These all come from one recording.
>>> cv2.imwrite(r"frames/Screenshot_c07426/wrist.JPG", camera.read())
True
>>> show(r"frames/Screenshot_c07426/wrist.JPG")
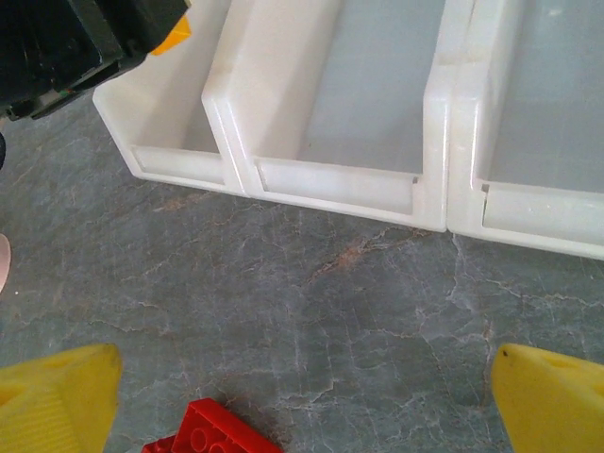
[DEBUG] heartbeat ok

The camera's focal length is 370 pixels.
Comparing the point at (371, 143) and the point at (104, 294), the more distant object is the point at (104, 294).
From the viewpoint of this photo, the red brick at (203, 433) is 0.220 m away.
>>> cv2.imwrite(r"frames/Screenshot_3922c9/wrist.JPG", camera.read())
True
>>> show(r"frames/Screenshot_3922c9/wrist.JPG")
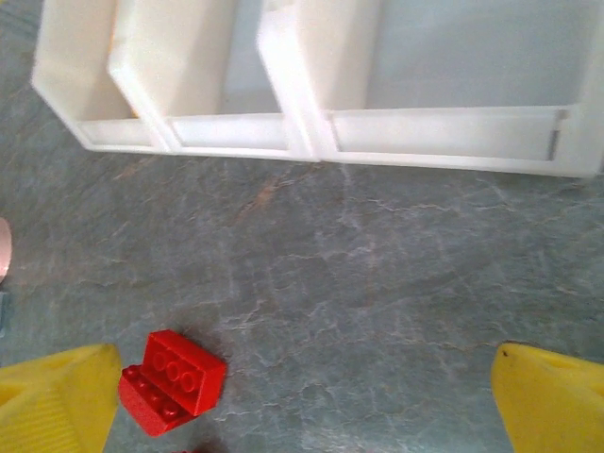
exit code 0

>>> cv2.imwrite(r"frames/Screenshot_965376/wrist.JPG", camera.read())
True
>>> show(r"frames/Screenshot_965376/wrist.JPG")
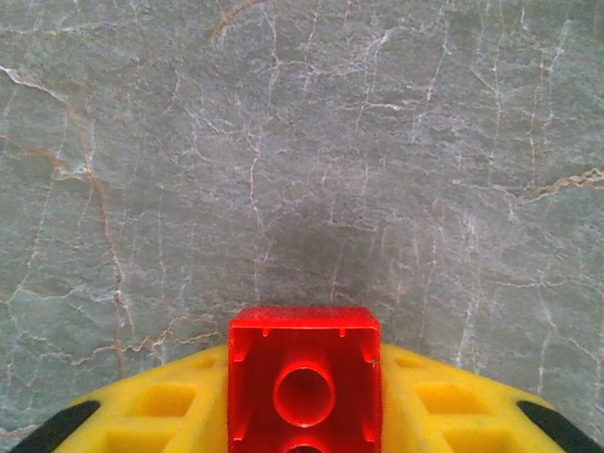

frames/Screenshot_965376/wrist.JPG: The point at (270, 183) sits 0.101 m from the camera.
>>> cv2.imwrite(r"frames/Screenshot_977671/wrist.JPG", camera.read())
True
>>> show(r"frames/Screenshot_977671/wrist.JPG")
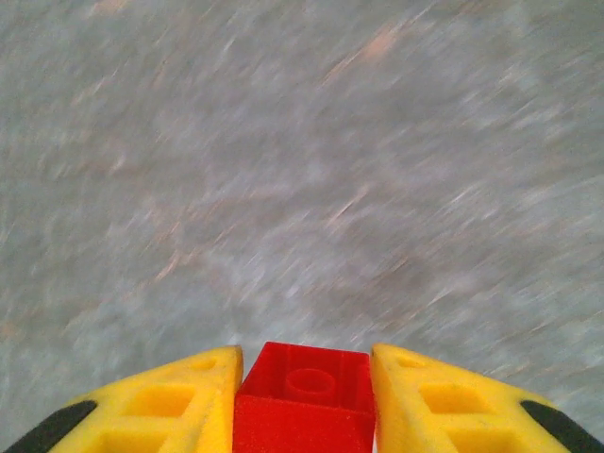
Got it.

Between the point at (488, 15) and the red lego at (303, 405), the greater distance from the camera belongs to the point at (488, 15).
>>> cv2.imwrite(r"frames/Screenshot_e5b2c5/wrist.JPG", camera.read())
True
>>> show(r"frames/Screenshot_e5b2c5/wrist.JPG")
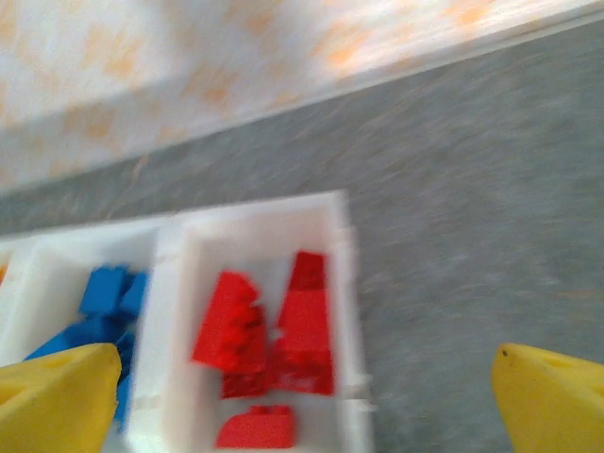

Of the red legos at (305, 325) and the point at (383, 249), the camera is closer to the red legos at (305, 325).
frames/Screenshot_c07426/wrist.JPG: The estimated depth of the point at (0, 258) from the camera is 0.413 m.
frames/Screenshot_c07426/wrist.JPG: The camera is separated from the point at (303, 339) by 0.226 m.
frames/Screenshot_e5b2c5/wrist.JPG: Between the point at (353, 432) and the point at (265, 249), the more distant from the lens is the point at (265, 249).
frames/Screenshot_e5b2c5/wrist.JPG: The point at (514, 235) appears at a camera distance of 0.292 m.
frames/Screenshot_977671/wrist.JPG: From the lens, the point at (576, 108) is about 0.158 m away.
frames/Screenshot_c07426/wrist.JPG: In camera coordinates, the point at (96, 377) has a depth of 0.083 m.
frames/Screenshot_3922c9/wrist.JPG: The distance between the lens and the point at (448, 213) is 0.187 m.
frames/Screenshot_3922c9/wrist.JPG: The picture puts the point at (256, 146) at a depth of 0.214 m.
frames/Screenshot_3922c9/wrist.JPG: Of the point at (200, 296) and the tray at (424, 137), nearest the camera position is the tray at (424, 137).
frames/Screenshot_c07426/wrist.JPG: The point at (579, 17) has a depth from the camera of 0.191 m.
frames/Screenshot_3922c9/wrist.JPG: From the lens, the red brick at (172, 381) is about 0.256 m away.
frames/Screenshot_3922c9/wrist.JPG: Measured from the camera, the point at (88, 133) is 0.308 m away.
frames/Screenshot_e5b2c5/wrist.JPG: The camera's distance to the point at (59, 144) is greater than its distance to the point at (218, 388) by 0.142 m.
